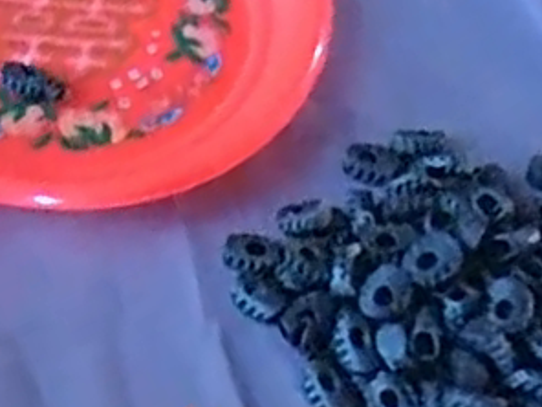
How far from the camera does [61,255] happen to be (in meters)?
0.441

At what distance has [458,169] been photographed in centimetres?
46.8

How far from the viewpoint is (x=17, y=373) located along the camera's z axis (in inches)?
15.92

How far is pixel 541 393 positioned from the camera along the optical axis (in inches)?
16.02

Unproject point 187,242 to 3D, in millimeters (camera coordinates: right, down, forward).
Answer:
(-34, 16, 447)

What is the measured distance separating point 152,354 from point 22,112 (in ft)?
0.415

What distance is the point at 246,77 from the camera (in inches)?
19.17

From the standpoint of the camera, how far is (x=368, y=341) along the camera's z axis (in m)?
0.410

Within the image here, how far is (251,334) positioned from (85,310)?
0.216 feet

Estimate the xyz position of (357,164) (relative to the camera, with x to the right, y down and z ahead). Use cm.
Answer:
(3.5, -1.6, 46.8)

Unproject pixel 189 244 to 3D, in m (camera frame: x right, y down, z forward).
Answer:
(-0.033, 0.017, 0.446)

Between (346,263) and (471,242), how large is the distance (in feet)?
0.152

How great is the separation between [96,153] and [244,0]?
10.9cm

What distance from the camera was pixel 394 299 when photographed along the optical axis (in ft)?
1.362

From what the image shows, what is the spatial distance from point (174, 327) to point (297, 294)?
0.049 meters

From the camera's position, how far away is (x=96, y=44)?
48.9 centimetres

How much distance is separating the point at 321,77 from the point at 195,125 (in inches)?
2.25

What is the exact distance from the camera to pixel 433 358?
0.410m
